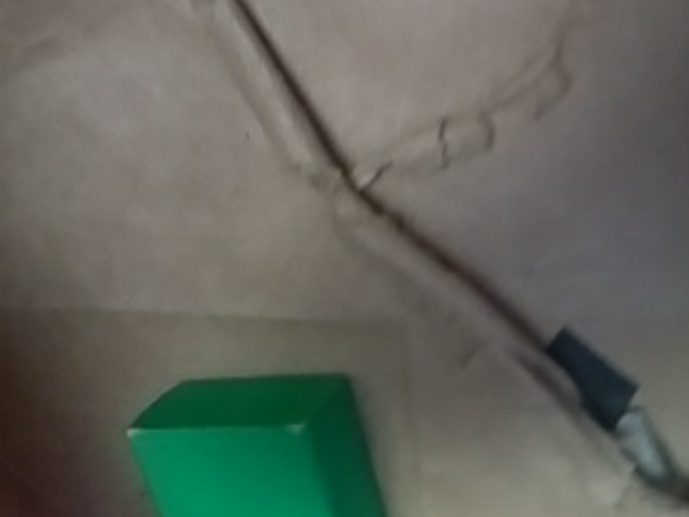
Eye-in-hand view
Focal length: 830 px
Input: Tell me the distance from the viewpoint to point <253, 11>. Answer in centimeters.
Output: approximately 10.5 cm
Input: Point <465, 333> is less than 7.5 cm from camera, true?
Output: no
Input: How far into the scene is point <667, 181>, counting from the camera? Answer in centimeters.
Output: approximately 9.6 cm
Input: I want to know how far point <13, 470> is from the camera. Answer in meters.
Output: approximately 0.146 m
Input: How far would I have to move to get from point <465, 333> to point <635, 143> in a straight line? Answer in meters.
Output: approximately 0.032 m
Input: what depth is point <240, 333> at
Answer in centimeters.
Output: approximately 12.1 cm
